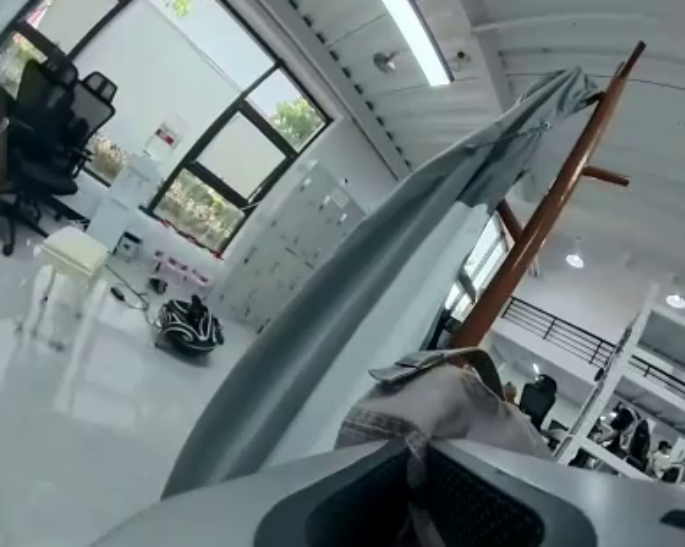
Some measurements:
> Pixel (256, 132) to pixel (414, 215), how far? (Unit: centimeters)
Roughly 331.9 cm in a straight line.
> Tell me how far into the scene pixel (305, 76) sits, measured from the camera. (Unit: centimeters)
It's about 281.7 cm away.
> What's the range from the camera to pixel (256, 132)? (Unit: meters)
Looks like 3.004 m.
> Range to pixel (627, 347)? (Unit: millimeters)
Maybe 824 mm.
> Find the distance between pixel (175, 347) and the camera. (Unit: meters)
The depth is 1.706 m.
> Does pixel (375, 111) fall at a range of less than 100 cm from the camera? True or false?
false
